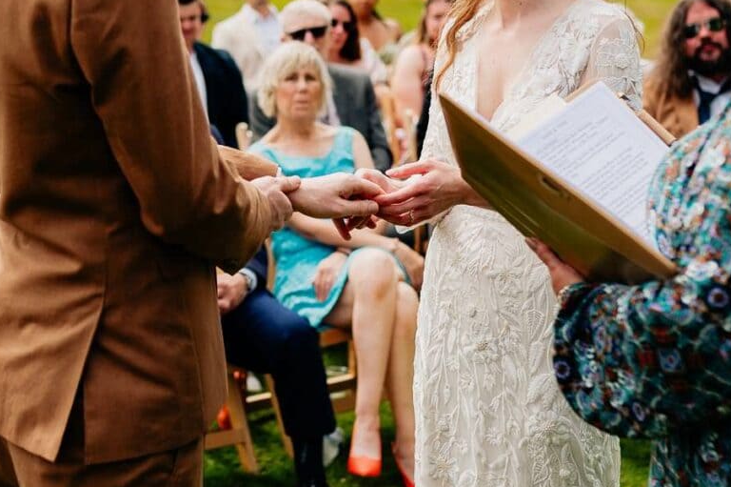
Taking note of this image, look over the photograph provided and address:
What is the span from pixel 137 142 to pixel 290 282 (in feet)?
11.1

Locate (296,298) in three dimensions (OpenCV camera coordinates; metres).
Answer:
(-0.31, 0.24, 5.12)

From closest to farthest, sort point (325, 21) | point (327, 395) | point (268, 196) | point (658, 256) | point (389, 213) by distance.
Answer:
point (658, 256), point (268, 196), point (389, 213), point (327, 395), point (325, 21)

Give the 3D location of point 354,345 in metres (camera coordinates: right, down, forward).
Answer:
(-0.06, 0.45, 5.12)

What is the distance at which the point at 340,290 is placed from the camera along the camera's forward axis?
16.6 feet

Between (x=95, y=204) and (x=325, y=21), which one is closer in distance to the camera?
(x=95, y=204)

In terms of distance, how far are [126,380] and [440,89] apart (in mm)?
1433

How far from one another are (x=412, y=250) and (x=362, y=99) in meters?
1.35

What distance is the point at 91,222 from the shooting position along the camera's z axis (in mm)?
1900

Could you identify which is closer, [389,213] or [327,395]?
[389,213]

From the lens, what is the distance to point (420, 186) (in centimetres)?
268

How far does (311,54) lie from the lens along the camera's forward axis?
5017 millimetres

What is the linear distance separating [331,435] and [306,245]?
849 millimetres

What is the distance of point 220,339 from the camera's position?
217 centimetres

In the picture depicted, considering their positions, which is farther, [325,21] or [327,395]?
[325,21]

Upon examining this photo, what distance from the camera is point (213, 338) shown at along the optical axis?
6.94 ft

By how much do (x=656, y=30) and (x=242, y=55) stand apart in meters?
16.2

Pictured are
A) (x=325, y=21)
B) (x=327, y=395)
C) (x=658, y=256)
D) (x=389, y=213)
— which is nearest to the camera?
(x=658, y=256)

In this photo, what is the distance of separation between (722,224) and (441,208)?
4.07ft

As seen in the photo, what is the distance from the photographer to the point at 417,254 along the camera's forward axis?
5.57 m

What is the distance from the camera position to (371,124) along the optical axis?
22.7 feet

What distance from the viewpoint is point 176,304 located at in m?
2.00

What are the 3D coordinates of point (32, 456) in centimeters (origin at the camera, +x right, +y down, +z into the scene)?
(-59, 38, 201)
